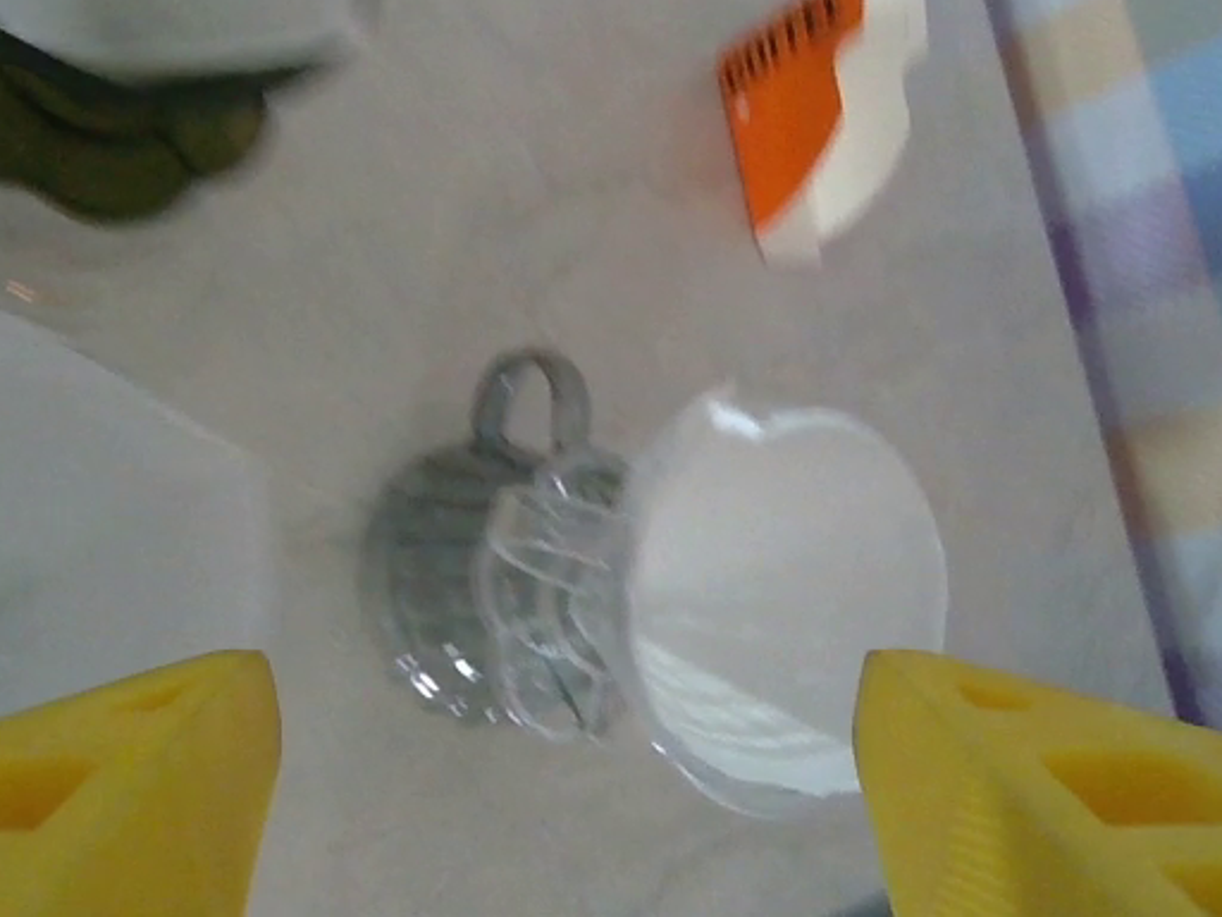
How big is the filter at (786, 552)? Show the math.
Actual span ≈ 9.9 cm
Opposite edges: (740, 810), (812, 408)
Apparent span = √((812 - 740)² + (810 - 408)²) = 408 px
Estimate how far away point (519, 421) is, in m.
0.42
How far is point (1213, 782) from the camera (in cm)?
6.5
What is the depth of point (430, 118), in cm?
43.7
